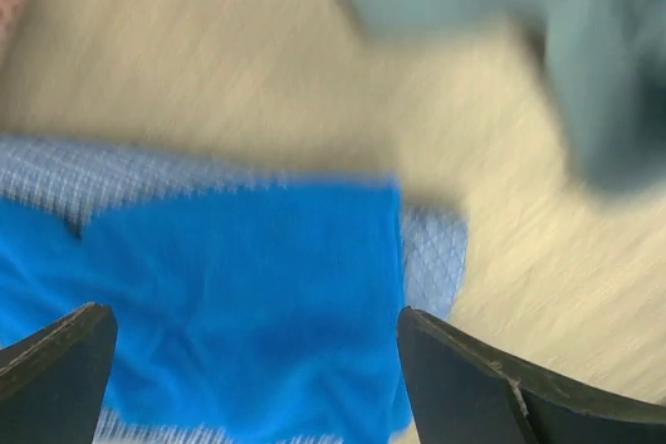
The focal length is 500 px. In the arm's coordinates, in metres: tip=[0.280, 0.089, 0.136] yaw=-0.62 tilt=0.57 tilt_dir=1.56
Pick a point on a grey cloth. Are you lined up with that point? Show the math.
Grey cloth: pixel (596, 6)
Going straight down, the gripper lands at: (323, 223)
Gap right in the image ≈ 0.095 m
Gap up in the image ≈ 0.090 m
Image right, in the arm's axes = (cos(yaw), sin(yaw)) = (cos(-0.62), sin(-0.62)) = (0.814, -0.581)
Image up, in the arm's axes = (-sin(yaw), cos(yaw)) = (0.581, 0.814)
Move = gap right × image right + gap up × image up = 0.095 × (0.814, -0.581) + 0.090 × (0.581, 0.814) = (0.130, 0.018) m
Goal = tip + move = (0.280, 0.089) + (0.130, 0.018) = (0.410, 0.107) m
Distance to move = √(0.130² + 0.018²) = 0.131 m
Lined up (within 0.02 m)? 0.131 ≥ 0.02, so no
